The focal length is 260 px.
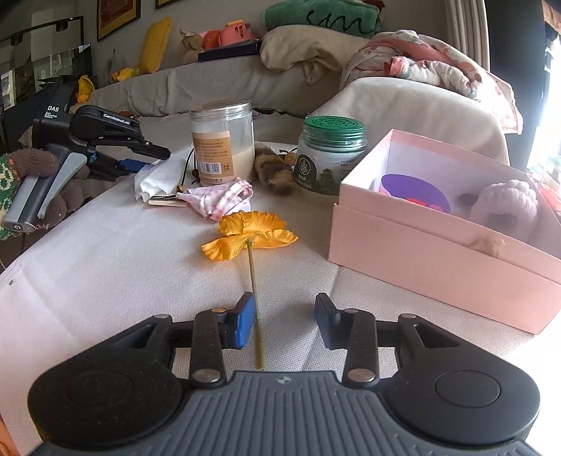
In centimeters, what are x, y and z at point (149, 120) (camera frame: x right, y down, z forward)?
(-68.1, -59.2, 111.1)

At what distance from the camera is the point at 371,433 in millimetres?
38

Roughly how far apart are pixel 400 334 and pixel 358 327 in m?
0.02

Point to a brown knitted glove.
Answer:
(39, 168)

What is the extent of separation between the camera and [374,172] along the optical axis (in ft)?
0.84

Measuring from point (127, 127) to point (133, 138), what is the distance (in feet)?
0.06

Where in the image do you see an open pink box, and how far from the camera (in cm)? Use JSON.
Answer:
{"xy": [438, 246], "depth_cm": 14.8}

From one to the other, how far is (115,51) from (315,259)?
233.5 cm

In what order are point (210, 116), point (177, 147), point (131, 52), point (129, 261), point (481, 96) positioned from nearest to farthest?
point (129, 261) < point (210, 116) < point (481, 96) < point (177, 147) < point (131, 52)

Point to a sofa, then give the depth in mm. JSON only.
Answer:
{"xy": [210, 88], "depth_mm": 1071}

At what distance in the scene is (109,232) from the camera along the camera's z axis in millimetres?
246

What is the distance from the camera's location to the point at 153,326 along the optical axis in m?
0.08

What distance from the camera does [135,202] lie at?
0.970 feet

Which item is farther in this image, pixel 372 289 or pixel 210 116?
pixel 210 116

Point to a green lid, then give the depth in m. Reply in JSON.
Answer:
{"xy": [334, 123], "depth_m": 0.251}

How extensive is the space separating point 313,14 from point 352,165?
0.90 m

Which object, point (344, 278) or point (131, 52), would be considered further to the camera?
point (131, 52)

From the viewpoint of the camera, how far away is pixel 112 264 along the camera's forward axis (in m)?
0.21

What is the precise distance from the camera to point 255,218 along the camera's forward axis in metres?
0.22

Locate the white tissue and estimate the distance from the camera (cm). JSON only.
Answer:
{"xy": [158, 177], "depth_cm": 29.5}

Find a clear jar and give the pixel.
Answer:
(223, 144)

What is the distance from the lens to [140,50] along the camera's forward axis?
1287 millimetres

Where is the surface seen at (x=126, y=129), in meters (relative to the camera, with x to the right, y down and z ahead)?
(-0.182, -0.123, 0.244)
